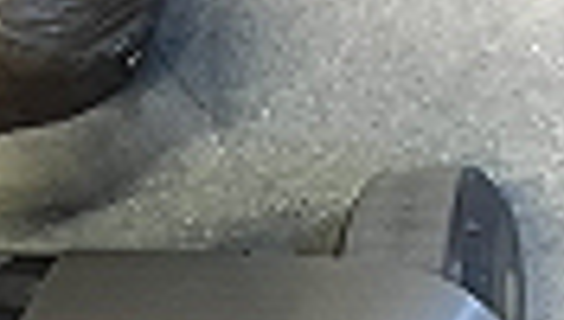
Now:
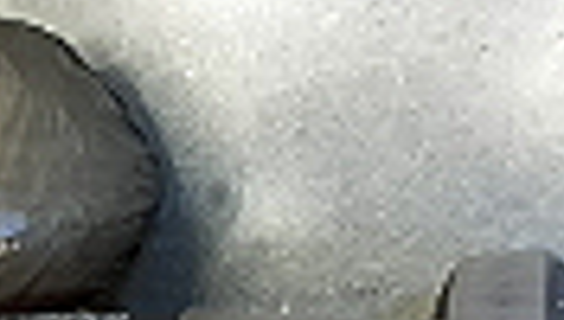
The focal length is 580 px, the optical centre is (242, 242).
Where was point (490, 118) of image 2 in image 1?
[414, 8]
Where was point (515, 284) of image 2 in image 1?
[419, 207]
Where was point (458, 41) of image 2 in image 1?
out of view
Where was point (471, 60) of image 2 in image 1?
out of view
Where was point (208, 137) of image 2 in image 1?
hidden
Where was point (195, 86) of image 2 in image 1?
out of view
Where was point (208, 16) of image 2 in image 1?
out of view
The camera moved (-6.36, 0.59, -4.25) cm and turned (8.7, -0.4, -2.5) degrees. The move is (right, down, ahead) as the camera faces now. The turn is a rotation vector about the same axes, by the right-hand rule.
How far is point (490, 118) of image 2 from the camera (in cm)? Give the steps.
Same point in image 1: (414, 8)
Lens distortion: small
Without the rotation = (414, 8) rotated by (-8.7, 0.4, 2.5) degrees = (418, 112)
Shift in x = 418 - 490 = -72 px
Pixels from centre = 418 - 242 = 176 px
Depth = (focal length * move right - pixels from centre * move ahead) / shift = (580 * (-6.36) - 176 * (-4.25)) / (-72) = (-3688.8 - (-748)) / (-72) = -2940.8 / (-72) = 40.8 cm
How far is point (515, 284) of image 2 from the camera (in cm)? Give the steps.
Same point in image 1: (419, 207)
Lens distortion: small
Without the rotation = (419, 207) rotated by (-8.7, 0.4, 2.5) degrees = (423, 303)
Shift in x = 423 - 515 = -92 px
Pixels from centre = 423 - 242 = 181 px
Depth = (focal length * move right - pixels from centre * move ahead) / shift = (580 * (-6.36) - 181 * (-4.25)) / (-92) = (-3688.8 - (-769.25)) / (-92) = -2919.55 / (-92) = 31.7 cm
